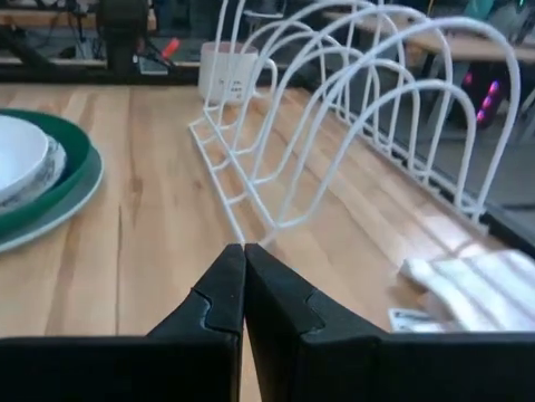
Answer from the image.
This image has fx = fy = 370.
what's the forward distance to the white rack at pixel <472, 211> from the fingertips along the gripper's pointing direction
Measure in inches.
9.4

How far left or right should I steer the arm to line up with the white rack at pixel <472, 211> (inches)? Count right as positive.
9.5

